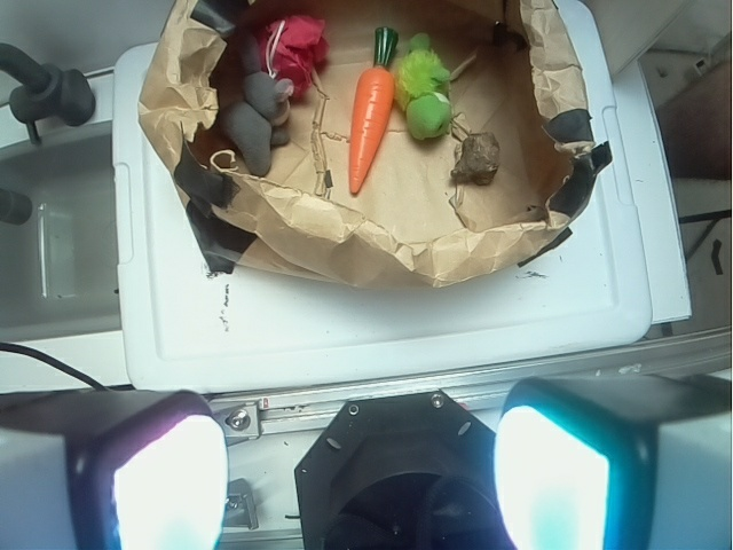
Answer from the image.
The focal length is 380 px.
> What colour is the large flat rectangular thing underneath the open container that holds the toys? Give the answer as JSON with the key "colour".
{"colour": "white"}
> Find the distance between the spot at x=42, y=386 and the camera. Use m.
0.298 metres
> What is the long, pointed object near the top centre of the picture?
It is a toy carrot.
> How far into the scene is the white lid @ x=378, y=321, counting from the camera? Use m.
0.295 metres
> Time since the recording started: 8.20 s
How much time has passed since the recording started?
8.20 s have passed since the recording started.
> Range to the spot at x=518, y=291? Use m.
0.294 metres
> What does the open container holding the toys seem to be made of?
It seems to be made of crumpled brown paper.
